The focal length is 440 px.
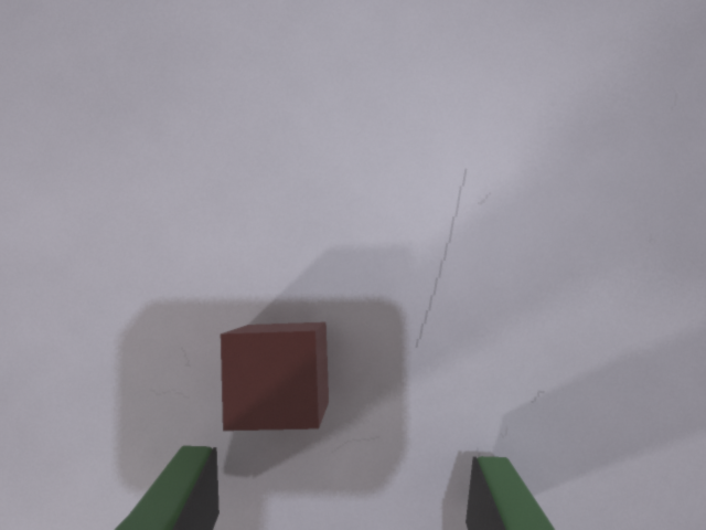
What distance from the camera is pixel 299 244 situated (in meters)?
0.108

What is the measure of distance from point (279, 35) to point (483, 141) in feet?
0.187

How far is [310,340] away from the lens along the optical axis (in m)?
0.087

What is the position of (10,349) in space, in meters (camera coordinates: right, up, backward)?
(-0.086, -0.021, -0.110)

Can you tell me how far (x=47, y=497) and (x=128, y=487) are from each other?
0.020 m

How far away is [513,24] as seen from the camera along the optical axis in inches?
4.22

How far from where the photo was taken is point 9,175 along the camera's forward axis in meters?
0.112

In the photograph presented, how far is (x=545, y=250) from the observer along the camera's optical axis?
105mm

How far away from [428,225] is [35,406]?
0.107 metres

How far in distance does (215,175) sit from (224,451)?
0.221 feet

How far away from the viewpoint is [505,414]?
0.104 meters

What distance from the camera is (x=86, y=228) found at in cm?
11.0

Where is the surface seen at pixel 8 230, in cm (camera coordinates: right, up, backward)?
(-8.7, 0.9, -11.1)

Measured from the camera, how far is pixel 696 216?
0.103 m
